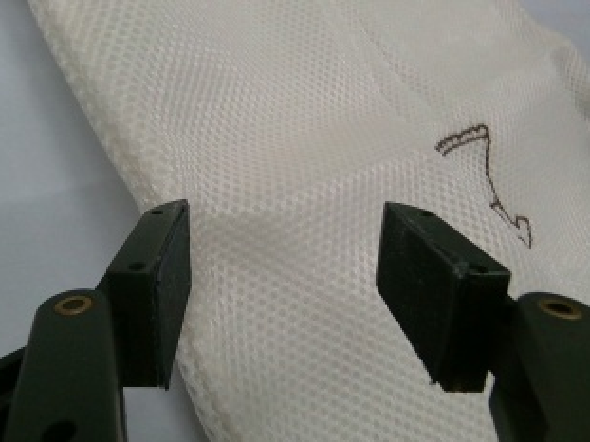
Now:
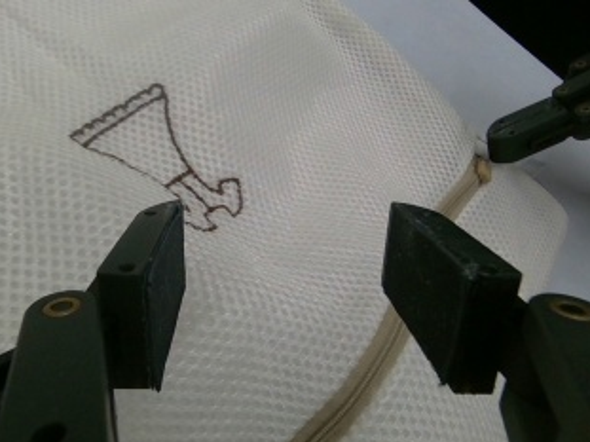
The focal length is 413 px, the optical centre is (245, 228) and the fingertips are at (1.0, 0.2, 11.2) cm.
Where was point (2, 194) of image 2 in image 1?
[409, 179]
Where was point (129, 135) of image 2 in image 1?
[461, 161]
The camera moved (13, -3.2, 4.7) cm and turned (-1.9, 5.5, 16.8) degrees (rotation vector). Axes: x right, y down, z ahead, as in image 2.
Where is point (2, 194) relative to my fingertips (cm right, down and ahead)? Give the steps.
Same point in image 1: (409, 179)
Lens distortion: small
Corrected for the turn = (409, 179) rotated by (1.9, -5.5, -16.8) degrees = (344, 128)
Disparity in x = 344 - 2 = 342 px
Pixels from centre = 344 - 245 = 99 px
Depth = (focal length * move right - pixels from centre * move ahead) / disparity = (413 * 13 - 99 * 4.7) / 342 = (5369 - 465.3) / 342 = 4903.7 / 342 = 14.3 cm
Right of the camera = (x - centre x) * depth / focal length = (2 - 245) * 14.3 / 413 = -8.4 cm
Down from the camera = (y - centre y) * depth / focal length = (194 - 228) * 14.3 / 413 = -1.2 cm
From the fingertips = (right, down, depth) - fingertips = (-8.4, -1.2, 14.3) - (1.0, 0.2, 11.2) = (-9.4, -1.4, 3.1) cm
Between the fingers? no
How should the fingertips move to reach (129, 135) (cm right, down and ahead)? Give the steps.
Same point in image 1: (461, 161)
Lens distortion: small
Corrected for the turn = (461, 161) rotated by (1.9, -5.5, -16.8) degrees = (386, 98)
Disparity in x = 386 - 129 = 257 px
Pixels from centre = 386 - 245 = 141 px
Depth = (focal length * move right - pixels from centre * move ahead) / disparity = (413 * 13 - 141 * 4.7) / 257 = (5369 - 662.7) / 257 = 4706.3 / 257 = 18.3 cm
Right of the camera = (x - centre x) * depth / focal length = (129 - 245) * 18.3 / 413 = -5.1 cm
Down from the camera = (y - centre y) * depth / focal length = (135 - 228) * 18.3 / 413 = -4.1 cm
From the fingertips = (right, down, depth) - fingertips = (-5.1, -4.1, 18.3) - (1.0, 0.2, 11.2) = (-6.1, -4.3, 7.1) cm
Between the fingers? no
